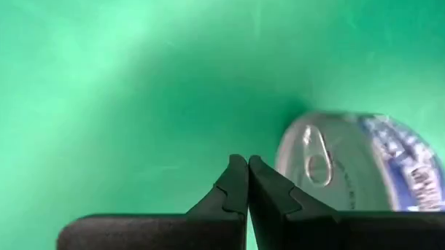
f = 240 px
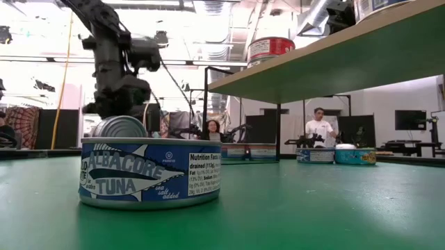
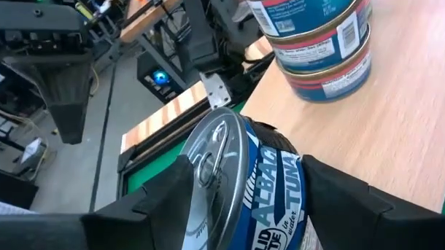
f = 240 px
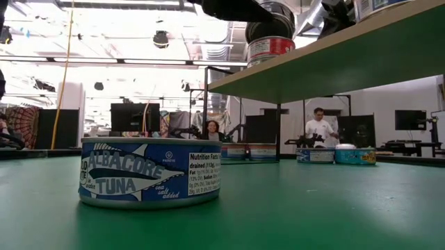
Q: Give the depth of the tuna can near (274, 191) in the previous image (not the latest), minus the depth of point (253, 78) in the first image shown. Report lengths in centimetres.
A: -5.2cm
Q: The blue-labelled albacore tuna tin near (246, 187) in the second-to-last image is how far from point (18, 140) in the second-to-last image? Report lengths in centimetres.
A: approximately 550.4cm
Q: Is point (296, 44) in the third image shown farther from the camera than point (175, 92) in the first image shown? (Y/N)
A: Y
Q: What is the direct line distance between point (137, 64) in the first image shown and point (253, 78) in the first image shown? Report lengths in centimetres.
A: approximately 6.4cm
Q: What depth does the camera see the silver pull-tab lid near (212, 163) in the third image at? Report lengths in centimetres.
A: approximately 10.3cm
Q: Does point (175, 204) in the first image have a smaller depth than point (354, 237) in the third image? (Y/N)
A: N
